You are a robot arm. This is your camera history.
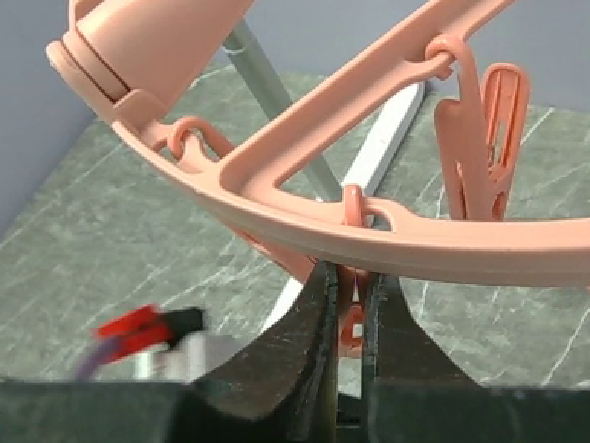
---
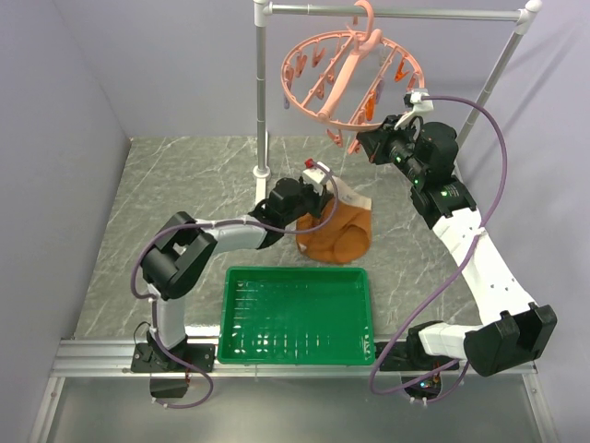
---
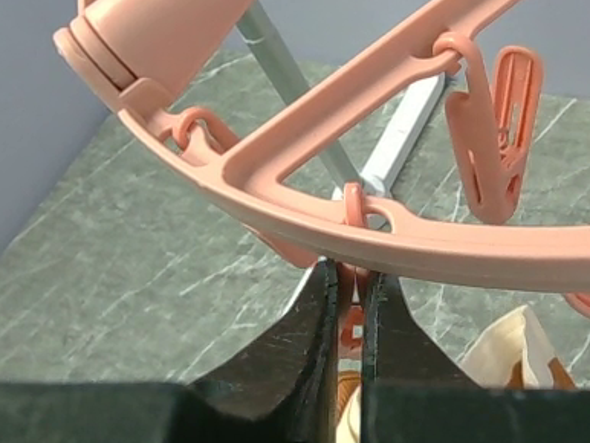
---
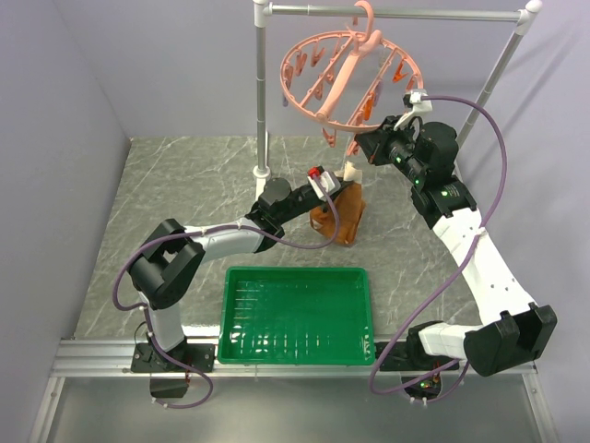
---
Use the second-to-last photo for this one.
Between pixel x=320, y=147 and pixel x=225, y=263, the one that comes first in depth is pixel x=320, y=147.
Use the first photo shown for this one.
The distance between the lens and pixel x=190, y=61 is 17.2 centimetres.
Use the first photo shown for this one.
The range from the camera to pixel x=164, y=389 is 3.7 centimetres.
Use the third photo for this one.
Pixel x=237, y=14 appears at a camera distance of 17.0 centimetres.
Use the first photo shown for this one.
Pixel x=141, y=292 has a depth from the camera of 69.1 centimetres.
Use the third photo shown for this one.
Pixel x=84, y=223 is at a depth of 80.3 centimetres.
